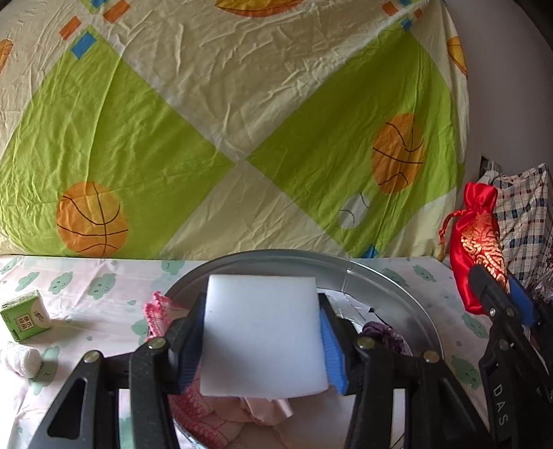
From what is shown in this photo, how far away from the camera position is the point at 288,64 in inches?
10.99

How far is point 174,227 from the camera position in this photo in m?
0.349

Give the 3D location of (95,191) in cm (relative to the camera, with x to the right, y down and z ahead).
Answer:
(-27.1, -5.6, 26.9)

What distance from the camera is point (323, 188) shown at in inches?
15.36

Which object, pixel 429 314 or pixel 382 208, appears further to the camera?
pixel 382 208

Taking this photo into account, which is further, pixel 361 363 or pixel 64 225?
pixel 64 225

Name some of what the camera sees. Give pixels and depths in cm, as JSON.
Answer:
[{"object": "round metal tin", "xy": [400, 305], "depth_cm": 23.2}, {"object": "white foam block", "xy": [263, 333], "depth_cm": 8.9}]

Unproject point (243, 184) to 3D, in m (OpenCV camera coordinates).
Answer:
(-0.050, -0.062, 0.349)

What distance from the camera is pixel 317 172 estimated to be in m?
0.377

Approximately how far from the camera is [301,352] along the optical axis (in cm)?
8.7

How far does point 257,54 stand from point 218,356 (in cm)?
34.6

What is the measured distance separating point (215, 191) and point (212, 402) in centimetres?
28.2

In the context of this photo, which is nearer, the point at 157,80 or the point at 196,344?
the point at 196,344

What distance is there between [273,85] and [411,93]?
0.914ft

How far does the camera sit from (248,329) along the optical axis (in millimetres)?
89

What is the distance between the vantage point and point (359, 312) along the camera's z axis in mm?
276

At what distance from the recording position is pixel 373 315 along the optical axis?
271 millimetres

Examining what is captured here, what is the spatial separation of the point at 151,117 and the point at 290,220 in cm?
27.6
